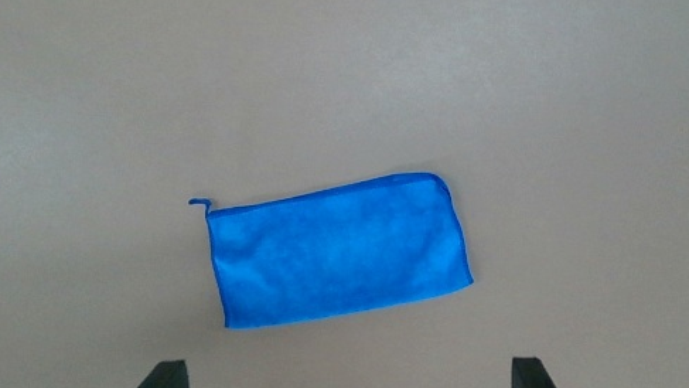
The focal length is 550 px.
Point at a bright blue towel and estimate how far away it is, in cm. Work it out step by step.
Pixel: (340, 251)
Opposite edges: (212, 265), (463, 233)
Size in pixels = √((463 − 212)² + (265 − 233)²) = 253 px
Physical size ≈ 29.9 cm
Depth = focal length × physical size / size in pixels = 550 × 29.9 / 253 = 65.0 cm
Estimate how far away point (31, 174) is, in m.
0.64
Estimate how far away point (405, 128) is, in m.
0.64
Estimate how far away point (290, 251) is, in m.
0.65
